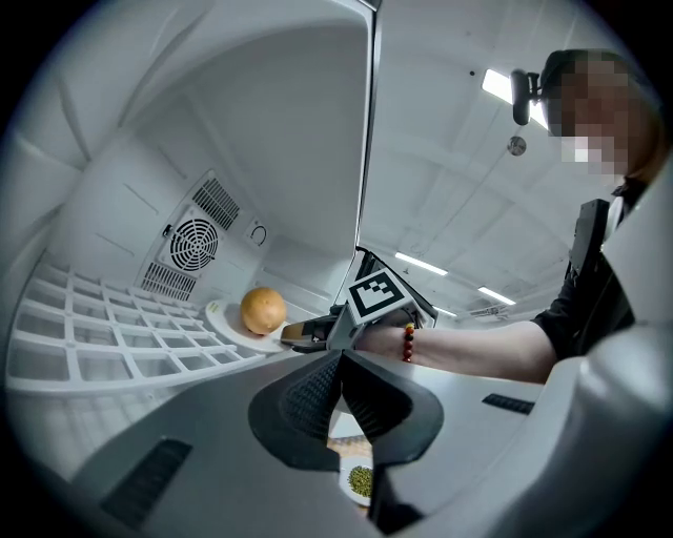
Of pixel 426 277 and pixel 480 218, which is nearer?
pixel 480 218

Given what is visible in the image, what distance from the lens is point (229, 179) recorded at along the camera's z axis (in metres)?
0.197

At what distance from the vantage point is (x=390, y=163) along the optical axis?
2.166 meters

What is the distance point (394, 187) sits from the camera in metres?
2.526

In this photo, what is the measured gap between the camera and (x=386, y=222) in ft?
10.891

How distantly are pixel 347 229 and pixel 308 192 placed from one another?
0.286 ft

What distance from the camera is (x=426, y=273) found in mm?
4146

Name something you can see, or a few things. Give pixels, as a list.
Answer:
- plate (226,321)

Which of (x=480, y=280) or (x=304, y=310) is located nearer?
(x=304, y=310)

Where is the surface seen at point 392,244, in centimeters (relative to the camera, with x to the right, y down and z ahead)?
(138.5, -65.6, 386.0)

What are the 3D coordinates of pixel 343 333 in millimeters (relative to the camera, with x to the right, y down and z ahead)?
(5, 64, 154)

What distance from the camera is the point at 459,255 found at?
3.139 meters

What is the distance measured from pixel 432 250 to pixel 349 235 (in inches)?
151.95

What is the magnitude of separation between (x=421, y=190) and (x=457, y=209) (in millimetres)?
749

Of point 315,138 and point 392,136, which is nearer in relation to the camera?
point 315,138

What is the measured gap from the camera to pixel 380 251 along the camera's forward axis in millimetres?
4203

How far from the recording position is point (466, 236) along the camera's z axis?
2.650 metres

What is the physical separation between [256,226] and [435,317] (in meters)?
0.598
